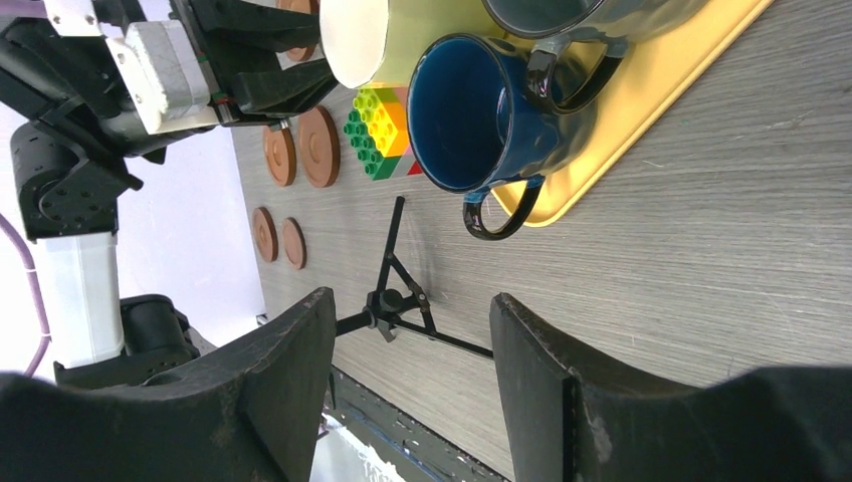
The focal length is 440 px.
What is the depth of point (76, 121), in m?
0.297
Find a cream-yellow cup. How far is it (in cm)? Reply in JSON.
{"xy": [377, 32], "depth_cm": 24.6}
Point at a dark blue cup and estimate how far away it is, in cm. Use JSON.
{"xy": [489, 141], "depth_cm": 30.9}
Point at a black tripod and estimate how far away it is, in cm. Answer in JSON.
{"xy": [389, 305], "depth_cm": 40.6}
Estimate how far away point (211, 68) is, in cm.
26.4
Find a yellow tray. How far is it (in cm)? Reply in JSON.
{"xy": [666, 60], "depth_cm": 23.1}
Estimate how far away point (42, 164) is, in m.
0.300
